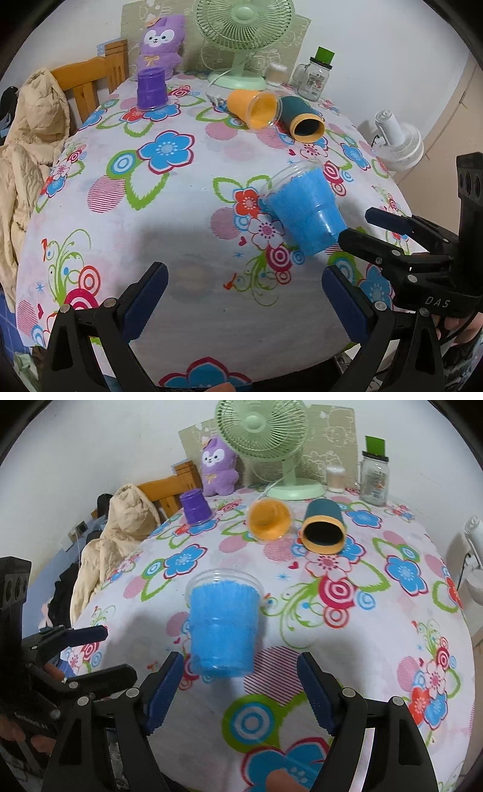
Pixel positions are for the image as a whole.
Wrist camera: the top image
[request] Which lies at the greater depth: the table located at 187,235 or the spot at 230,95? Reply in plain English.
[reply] The spot at 230,95 is further.
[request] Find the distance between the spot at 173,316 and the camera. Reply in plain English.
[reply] Estimated at 5.3 inches.
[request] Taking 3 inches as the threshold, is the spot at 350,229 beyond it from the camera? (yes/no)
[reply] Yes.
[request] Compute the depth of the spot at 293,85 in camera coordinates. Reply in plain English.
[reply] I'd estimate 20.7 inches.
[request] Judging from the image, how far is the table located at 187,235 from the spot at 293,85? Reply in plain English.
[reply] Around 24.7 inches, point to point.
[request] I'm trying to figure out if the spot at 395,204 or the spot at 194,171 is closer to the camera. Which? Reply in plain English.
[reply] The spot at 194,171 is nearer the lens.
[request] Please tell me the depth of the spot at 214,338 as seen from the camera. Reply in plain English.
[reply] About 5.1 inches.
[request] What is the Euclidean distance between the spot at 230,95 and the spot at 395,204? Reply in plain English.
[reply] Somewhere around 15.4 inches.
